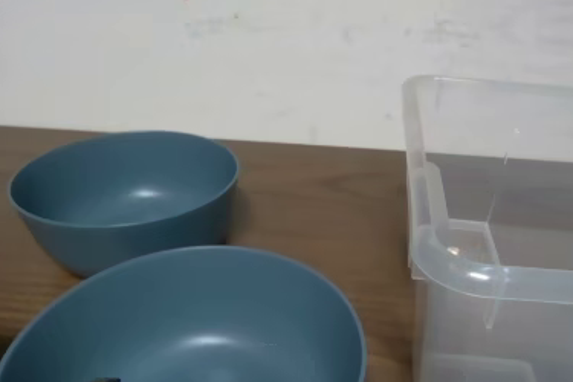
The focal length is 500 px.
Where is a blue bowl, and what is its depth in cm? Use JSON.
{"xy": [123, 196], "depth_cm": 46.1}
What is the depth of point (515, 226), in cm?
46.6
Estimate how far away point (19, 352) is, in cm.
22.9
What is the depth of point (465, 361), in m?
0.226
